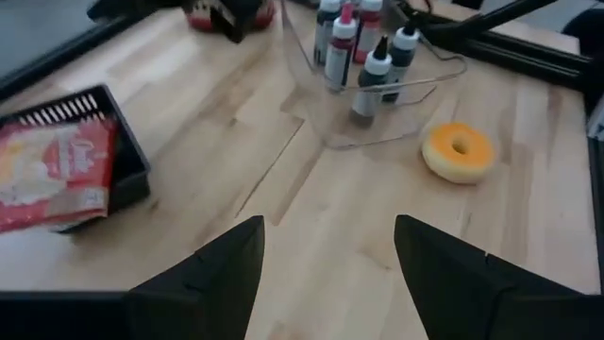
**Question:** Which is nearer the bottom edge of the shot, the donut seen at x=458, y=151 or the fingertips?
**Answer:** The fingertips are closer to the bottom edge than the donut seen at x=458, y=151.

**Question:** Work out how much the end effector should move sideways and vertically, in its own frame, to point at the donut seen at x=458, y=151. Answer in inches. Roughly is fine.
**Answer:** To center the donut seen at x=458, y=151 on the tool axis, the gripper moves 7 in to the right and 2 in down.

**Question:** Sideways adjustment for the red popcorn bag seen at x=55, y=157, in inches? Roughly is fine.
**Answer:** For the red popcorn bag seen at x=55, y=157: 9 in to the left.

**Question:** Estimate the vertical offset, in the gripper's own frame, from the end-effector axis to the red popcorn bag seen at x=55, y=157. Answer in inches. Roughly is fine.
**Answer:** The gripper's vertical error to the red popcorn bag seen at x=55, y=157, expressed in its own frame, is 1 in down.

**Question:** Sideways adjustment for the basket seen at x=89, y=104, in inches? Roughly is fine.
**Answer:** For the basket seen at x=89, y=104: 10 in to the left.

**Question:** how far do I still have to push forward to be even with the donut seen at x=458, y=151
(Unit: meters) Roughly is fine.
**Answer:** Around 0.27 m forward.

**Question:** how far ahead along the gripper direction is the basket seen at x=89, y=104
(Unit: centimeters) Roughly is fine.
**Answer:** I'd say 27 cm.

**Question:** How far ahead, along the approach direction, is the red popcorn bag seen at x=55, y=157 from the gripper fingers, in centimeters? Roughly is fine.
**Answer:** Looks like 17 cm.

